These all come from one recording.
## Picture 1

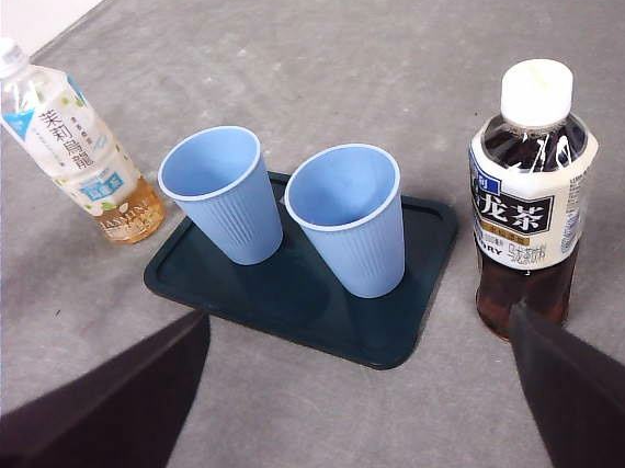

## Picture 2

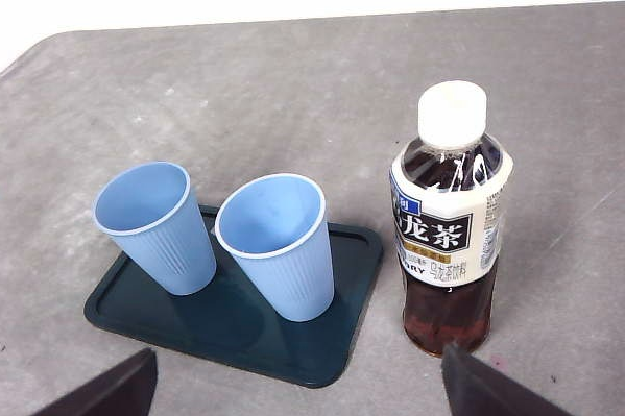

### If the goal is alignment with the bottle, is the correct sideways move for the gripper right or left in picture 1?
left

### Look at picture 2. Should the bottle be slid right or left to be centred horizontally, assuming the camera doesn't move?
left

